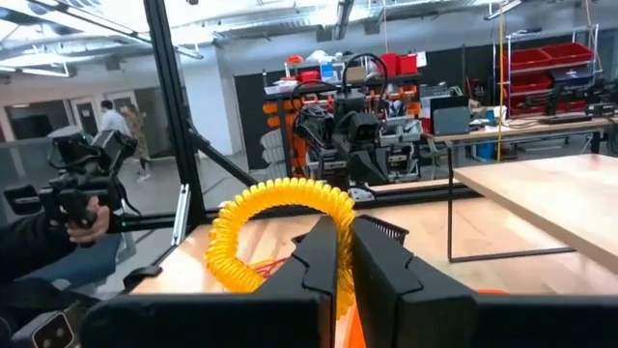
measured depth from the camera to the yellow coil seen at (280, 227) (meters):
0.72
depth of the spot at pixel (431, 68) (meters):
3.90
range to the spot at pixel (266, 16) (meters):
4.03
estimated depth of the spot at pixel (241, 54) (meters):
4.17
